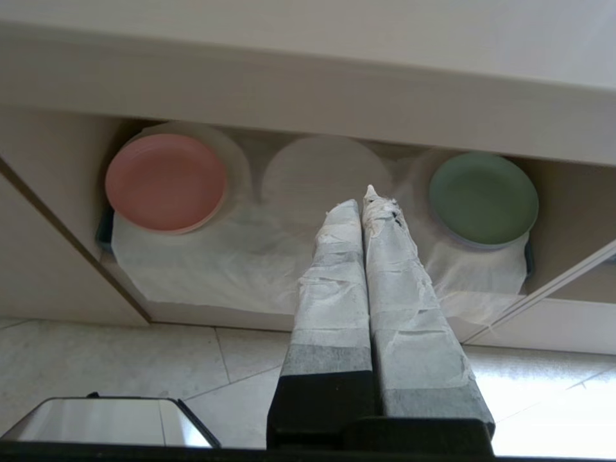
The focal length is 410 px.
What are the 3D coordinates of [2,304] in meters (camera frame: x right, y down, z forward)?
(-0.675, 0.163, 0.943)

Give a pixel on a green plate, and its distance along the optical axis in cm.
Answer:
(483, 197), 75.1 cm

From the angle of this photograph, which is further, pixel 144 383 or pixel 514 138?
pixel 144 383

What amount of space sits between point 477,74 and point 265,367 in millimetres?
928

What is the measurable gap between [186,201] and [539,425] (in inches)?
40.28

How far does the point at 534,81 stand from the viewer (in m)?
0.320

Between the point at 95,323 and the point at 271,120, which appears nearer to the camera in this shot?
the point at 271,120

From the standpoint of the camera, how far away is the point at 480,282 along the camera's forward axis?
0.748 meters

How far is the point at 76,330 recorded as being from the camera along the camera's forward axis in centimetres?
109.0

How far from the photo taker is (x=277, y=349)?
1.092 metres

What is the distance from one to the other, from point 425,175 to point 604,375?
0.853 m

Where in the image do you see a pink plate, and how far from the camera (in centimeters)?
(167,181), 75.0 centimeters

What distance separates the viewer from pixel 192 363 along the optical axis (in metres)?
1.078

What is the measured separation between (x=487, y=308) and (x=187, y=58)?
0.706 meters

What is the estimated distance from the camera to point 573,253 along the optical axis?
0.642 metres

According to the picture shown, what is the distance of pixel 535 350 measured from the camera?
3.672 ft

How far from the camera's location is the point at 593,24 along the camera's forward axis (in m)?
0.364

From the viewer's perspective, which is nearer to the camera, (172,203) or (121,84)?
(121,84)

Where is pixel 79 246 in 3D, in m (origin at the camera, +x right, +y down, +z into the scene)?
(-0.359, 0.024, 0.668)
